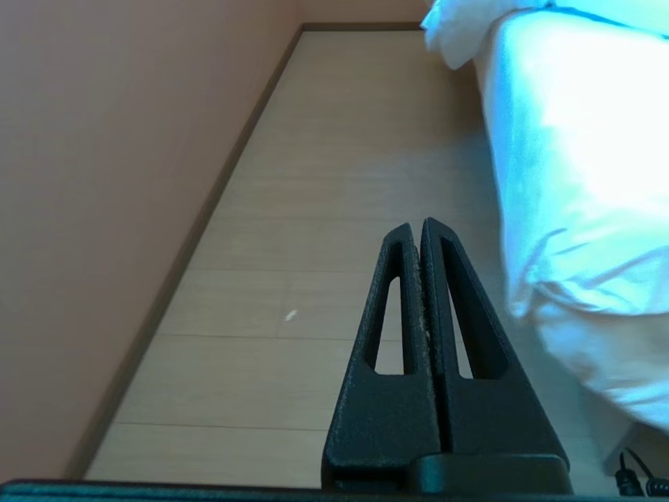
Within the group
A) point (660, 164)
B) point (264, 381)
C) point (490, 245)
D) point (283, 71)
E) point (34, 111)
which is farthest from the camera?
point (283, 71)

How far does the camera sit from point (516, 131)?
0.59 m

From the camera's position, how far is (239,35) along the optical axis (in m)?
1.47

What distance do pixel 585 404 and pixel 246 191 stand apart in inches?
39.50

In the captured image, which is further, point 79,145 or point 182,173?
point 182,173

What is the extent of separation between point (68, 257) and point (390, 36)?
1864 millimetres

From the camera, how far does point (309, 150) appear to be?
4.836 ft

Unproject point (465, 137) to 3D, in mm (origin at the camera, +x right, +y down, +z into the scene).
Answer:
(433, -369, 1452)

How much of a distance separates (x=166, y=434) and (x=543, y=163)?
0.76m

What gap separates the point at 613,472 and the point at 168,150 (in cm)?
106.9

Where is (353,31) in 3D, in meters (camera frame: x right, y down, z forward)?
(0.103, -1.071, 2.233)

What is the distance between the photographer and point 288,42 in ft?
6.59

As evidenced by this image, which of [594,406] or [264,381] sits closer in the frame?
[594,406]

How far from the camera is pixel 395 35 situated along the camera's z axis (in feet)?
7.06

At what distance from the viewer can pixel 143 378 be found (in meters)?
0.92

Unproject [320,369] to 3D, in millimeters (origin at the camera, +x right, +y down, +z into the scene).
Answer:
(-23, 231, 889)

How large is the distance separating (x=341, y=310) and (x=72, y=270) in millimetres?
496

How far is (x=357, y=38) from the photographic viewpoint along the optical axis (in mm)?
2153

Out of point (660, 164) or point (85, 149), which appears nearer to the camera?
point (660, 164)

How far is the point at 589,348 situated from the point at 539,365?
448 millimetres

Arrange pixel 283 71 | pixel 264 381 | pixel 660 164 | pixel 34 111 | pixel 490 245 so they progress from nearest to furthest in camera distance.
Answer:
pixel 660 164, pixel 34 111, pixel 264 381, pixel 490 245, pixel 283 71

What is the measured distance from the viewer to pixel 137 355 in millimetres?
941

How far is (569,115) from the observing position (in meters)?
0.47
